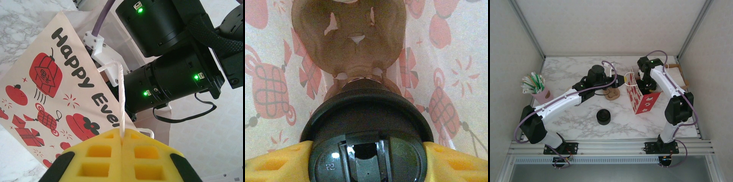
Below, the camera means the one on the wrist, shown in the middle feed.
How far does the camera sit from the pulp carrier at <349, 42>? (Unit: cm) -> Somewhere near 18.0 cm.
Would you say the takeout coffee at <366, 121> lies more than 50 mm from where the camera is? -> yep
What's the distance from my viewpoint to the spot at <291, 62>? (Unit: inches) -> About 4.8 in.
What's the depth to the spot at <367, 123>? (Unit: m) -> 0.075 m or so.
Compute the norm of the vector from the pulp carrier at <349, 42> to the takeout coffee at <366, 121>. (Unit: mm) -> Around 130 mm.
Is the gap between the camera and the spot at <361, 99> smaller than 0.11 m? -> yep
